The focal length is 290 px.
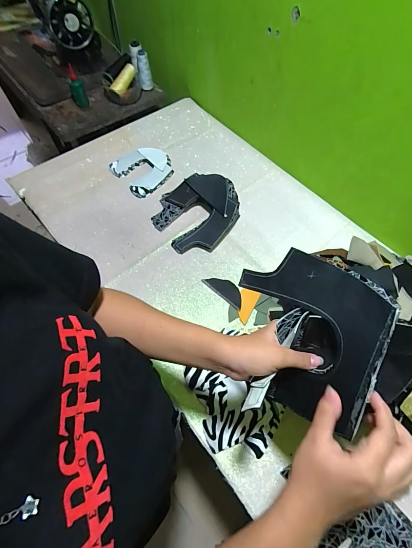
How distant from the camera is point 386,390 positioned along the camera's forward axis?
0.273 m

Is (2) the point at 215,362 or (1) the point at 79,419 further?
(2) the point at 215,362

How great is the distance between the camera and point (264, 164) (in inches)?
32.14

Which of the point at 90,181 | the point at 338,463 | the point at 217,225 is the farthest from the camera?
the point at 90,181

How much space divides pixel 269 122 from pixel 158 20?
1.635 feet

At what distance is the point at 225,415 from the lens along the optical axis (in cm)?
51.8

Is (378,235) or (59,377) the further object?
(378,235)

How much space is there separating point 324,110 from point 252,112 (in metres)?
0.228

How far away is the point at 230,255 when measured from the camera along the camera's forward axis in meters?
0.687

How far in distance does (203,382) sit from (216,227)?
1.120ft

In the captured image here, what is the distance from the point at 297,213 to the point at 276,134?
249 millimetres

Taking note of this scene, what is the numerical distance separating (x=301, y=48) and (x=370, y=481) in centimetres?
76.0

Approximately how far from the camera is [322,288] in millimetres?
306

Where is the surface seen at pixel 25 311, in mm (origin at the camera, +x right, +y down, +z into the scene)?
(-127, 26, 211)

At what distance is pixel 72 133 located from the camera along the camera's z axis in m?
0.883

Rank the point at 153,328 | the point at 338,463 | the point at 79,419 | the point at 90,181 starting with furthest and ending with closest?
the point at 90,181
the point at 153,328
the point at 338,463
the point at 79,419

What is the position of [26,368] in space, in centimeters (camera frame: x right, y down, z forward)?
(-11.4, 6.0, 19.3)

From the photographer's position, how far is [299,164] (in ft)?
2.571

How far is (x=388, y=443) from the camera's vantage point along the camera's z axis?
9.58 inches

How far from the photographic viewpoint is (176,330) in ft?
1.174

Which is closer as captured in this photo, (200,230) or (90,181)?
(200,230)

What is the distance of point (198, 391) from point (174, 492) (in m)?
0.764

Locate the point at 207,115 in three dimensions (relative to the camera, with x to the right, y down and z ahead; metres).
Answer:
(0.007, -0.517, 0.920)
